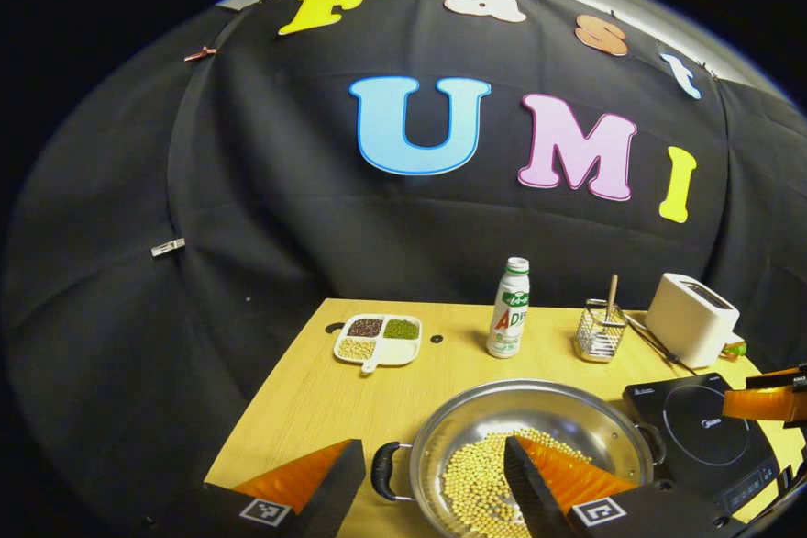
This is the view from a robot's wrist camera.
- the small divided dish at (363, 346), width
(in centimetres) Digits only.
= 16.4
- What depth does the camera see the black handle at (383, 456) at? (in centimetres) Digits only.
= 25.8
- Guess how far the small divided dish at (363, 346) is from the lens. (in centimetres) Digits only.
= 53.4
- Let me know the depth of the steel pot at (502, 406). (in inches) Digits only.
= 14.6
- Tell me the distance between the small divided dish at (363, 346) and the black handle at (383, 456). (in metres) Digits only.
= 0.301
